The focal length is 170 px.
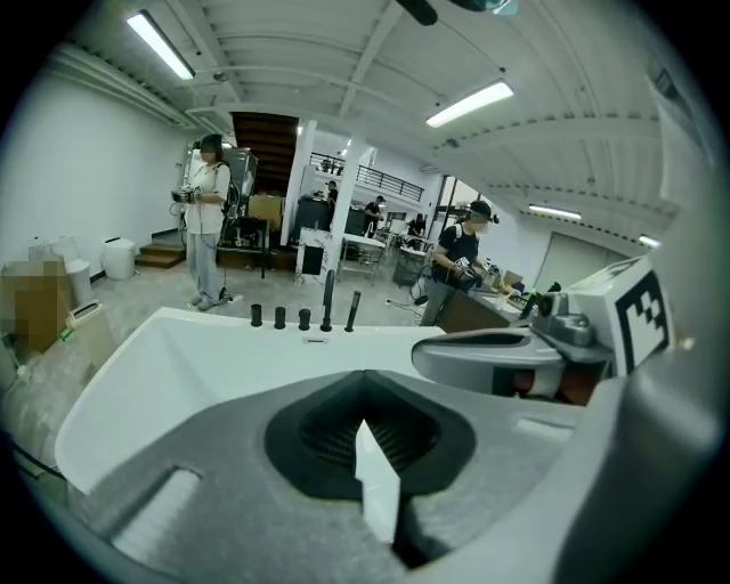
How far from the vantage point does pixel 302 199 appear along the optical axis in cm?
269.9

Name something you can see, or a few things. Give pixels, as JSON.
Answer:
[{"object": "taps", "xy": [326, 302]}]

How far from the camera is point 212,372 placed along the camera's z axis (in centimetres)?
59.3

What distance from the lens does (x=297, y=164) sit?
97.36 inches

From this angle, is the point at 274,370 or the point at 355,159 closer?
the point at 274,370

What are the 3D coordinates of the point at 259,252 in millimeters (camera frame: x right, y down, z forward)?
(-1563, -563, 2279)

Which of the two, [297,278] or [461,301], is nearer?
[461,301]

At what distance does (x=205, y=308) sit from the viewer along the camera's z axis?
139.0 cm

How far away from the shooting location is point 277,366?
0.693 metres

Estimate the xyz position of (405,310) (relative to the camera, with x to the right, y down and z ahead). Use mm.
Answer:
(607, 307, 2580)

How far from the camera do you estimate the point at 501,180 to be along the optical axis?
9.184 feet

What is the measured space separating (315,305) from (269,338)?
1.445m

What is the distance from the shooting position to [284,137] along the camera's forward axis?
246.9cm

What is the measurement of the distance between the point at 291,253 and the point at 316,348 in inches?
98.34

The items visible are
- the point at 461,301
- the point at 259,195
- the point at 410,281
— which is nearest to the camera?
the point at 461,301

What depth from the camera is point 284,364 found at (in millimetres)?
700

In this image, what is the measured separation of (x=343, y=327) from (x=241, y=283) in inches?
80.29

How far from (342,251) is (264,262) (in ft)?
4.756
